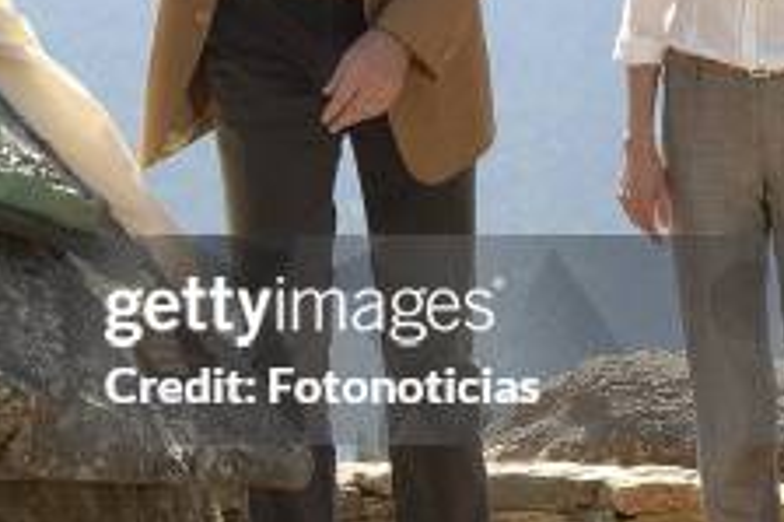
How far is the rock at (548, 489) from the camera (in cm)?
791.0
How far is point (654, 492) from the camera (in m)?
7.82
